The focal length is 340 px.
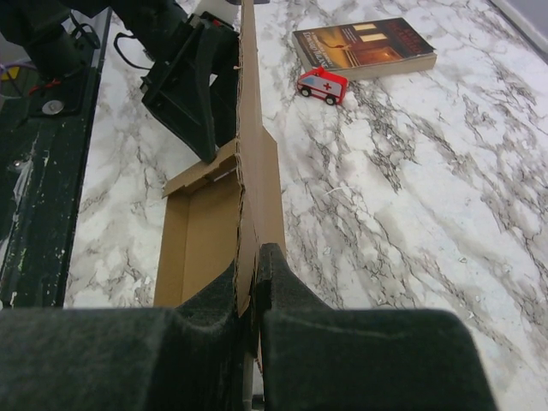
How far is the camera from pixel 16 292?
0.34 metres

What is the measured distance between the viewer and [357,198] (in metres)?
0.40

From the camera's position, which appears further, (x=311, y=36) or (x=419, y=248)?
(x=311, y=36)

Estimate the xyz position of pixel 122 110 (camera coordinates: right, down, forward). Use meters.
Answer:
(-0.220, -0.140, 0.483)

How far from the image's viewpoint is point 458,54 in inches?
21.56

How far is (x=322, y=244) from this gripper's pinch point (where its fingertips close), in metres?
0.23

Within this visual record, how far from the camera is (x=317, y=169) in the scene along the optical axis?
1.387ft

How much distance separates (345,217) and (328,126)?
14.5 cm

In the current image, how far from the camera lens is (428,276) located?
1.141 ft

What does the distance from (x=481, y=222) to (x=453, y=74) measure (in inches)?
10.47

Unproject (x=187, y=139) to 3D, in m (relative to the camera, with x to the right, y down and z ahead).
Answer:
(-0.086, -0.066, 0.329)

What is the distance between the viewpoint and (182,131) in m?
0.33

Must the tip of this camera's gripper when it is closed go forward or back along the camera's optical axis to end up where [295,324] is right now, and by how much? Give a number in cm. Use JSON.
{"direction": "back", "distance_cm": 11.6}

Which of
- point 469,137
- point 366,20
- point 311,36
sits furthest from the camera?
point 366,20

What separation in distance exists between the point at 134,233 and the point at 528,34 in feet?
2.34

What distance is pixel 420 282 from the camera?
0.34 metres

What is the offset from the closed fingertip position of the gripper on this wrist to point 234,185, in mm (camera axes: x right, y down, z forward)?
(-36, -41, 204)

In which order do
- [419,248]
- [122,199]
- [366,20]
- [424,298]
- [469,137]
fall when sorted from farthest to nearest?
1. [366,20]
2. [469,137]
3. [122,199]
4. [419,248]
5. [424,298]

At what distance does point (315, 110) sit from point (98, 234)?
32.3 centimetres

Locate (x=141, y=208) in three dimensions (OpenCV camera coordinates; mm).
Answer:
(-157, 2, 394)

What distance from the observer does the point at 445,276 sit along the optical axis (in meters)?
0.35

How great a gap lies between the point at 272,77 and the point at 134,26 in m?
0.23

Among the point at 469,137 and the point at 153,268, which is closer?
the point at 153,268

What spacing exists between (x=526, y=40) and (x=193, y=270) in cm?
66.1

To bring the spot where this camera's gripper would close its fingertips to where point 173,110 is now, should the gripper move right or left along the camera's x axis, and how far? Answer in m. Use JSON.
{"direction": "left", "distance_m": 0.093}

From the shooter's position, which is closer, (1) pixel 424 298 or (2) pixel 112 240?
(1) pixel 424 298

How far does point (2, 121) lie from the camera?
0.47m
